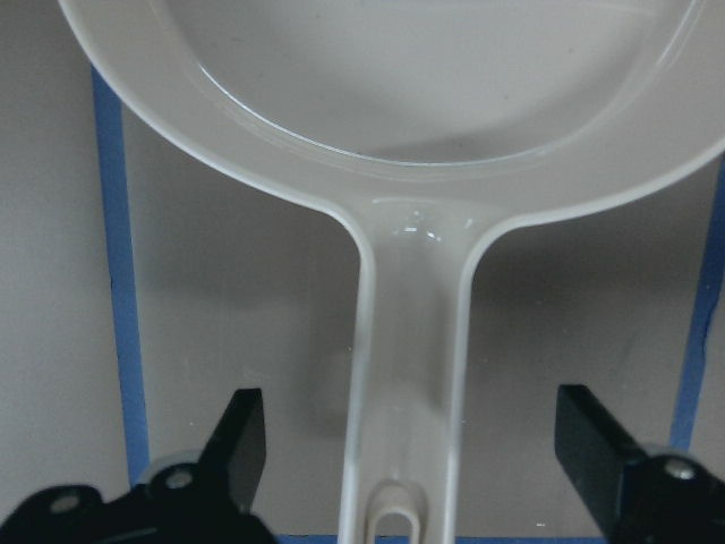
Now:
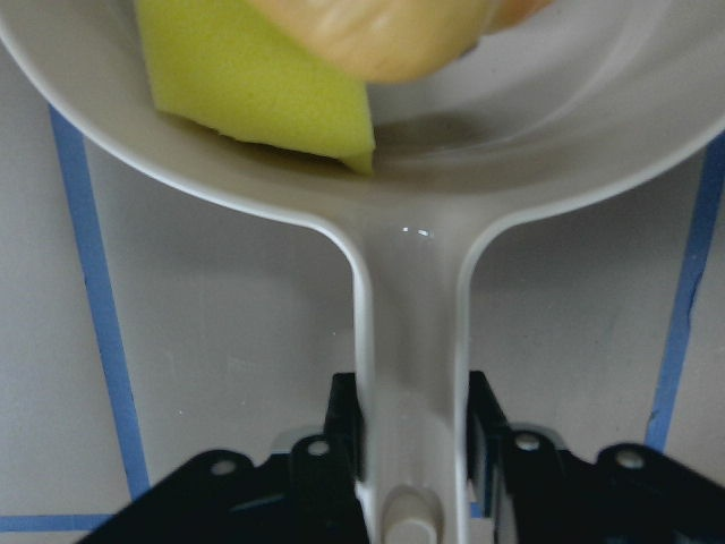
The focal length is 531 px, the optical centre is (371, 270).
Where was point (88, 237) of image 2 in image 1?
[119, 241]
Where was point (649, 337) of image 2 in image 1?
[664, 367]
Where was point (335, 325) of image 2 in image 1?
[352, 341]
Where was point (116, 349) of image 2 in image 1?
[133, 355]
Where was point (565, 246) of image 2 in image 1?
[581, 270]
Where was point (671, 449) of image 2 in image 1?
hidden
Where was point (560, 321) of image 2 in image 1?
[575, 346]
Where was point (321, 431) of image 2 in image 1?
on the gripper
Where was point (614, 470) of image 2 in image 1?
on the gripper
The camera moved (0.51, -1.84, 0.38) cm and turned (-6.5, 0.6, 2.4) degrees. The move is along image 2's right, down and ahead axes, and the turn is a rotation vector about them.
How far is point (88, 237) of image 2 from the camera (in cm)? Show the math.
Match in image 1: (119, 241)
Lens distortion: small
Corrected for the turn = (119, 241) rotated by (6.5, -0.6, -2.4) degrees = (107, 191)
Disparity in y = 191 - 237 = -46 px
Pixels from centre = 191 - 270 = -79 px
Depth = (focal length × move down - pixels from centre × move ahead) / disparity = (531 × (-1.84) - (-79) × 0.38) / (-46) = (-977.04 - (-30.02)) / (-46) = -947.02 / (-46) = 20.6 cm
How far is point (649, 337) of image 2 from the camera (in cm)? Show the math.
Match in image 1: (664, 367)
Lens distortion: small
Corrected for the turn = (664, 367) rotated by (6.5, -0.6, -2.4) degrees = (656, 293)
Disparity in y = 293 - 337 = -44 px
Pixels from centre = 293 - 270 = 23 px
Depth = (focal length × move down - pixels from centre × move ahead) / disparity = (531 × (-1.84) - 23 × 0.38) / (-44) = (-977.04 - 8.74) / (-44) = -985.78 / (-44) = 22.4 cm
